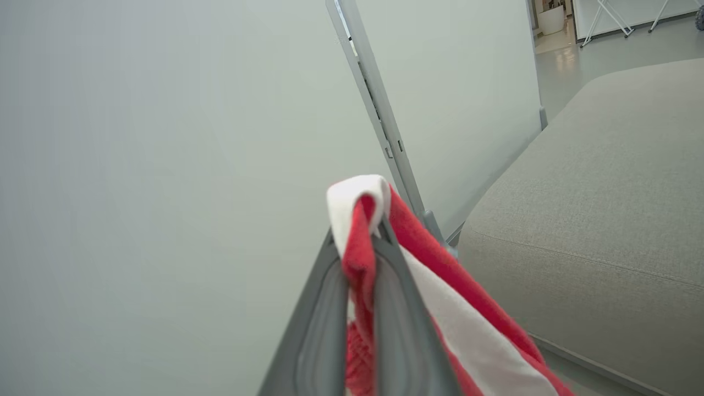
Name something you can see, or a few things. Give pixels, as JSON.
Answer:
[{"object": "shorts", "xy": [359, 220]}]

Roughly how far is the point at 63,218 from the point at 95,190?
6.1 cm

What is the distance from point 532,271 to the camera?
0.480 m

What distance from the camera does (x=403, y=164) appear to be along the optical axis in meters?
0.820

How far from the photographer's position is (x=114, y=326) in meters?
0.447

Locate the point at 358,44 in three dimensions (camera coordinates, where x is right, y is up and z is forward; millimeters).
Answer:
(17, 369, 681)

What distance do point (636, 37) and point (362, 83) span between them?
3.946 metres

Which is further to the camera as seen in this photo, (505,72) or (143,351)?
(505,72)

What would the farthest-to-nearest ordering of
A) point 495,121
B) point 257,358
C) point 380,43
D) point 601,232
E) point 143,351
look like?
point 495,121, point 380,43, point 257,358, point 143,351, point 601,232

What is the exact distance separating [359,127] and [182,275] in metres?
0.520

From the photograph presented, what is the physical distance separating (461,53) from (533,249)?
72.3 cm

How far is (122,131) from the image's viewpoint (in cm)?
42.7

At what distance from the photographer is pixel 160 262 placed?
481 mm

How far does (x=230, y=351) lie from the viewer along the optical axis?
1.864 ft

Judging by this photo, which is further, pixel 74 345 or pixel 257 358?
pixel 257 358

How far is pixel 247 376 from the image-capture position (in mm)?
594

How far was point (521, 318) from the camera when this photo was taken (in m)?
0.536

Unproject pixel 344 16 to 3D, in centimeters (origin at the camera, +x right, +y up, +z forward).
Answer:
(-1.7, 42.3, 64.8)
